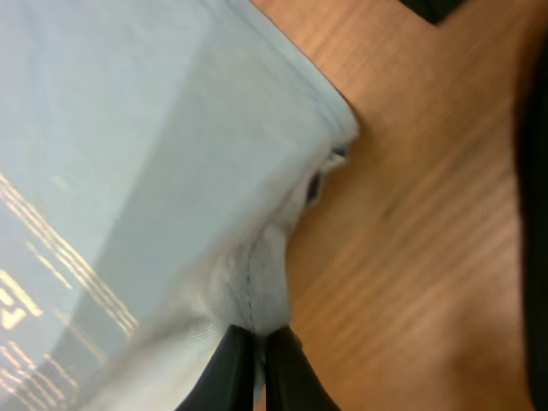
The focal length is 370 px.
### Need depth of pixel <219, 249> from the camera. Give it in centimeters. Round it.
around 26 cm

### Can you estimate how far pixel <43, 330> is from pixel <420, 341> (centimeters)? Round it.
around 35 cm

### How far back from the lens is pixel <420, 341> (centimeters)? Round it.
around 25 cm

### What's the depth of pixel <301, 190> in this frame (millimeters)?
around 231 mm

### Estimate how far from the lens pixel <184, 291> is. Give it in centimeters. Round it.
around 29 cm

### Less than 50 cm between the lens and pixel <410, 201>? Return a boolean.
true

